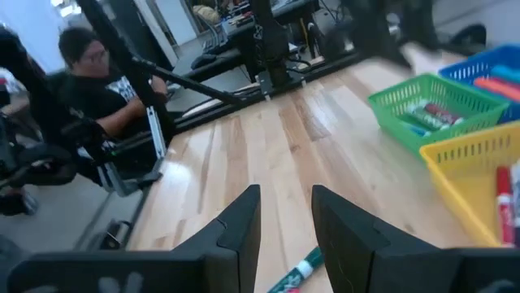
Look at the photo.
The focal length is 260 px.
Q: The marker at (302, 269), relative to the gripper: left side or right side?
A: right
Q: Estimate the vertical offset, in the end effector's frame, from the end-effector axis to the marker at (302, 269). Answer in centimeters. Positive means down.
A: 17.2
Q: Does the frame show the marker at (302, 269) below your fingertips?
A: yes
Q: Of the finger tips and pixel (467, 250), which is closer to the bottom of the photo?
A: pixel (467, 250)
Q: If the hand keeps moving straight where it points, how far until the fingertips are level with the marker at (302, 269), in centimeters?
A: 12.9
